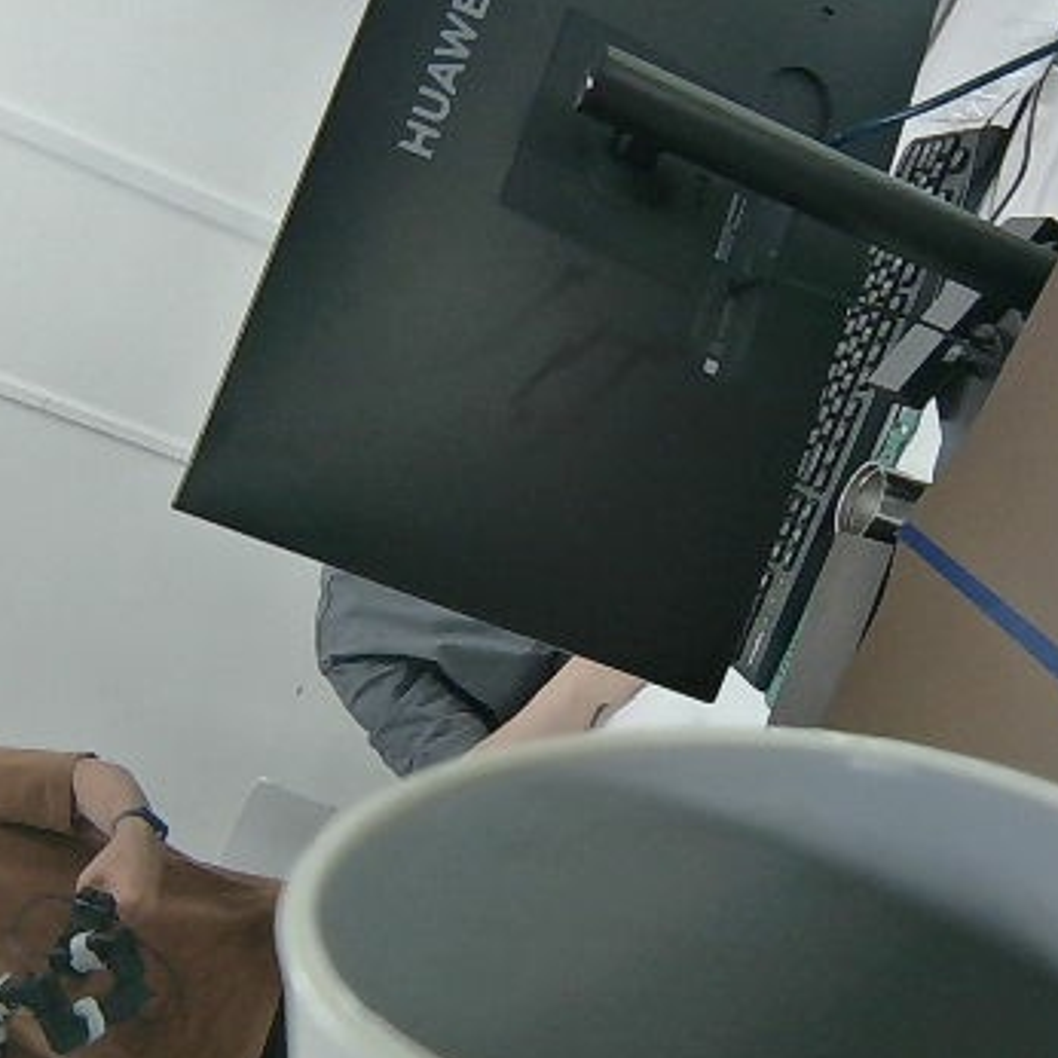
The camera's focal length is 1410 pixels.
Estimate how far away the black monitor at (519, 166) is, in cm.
79.8
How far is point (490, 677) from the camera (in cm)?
156.3
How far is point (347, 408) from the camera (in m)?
0.719
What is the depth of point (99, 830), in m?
1.876
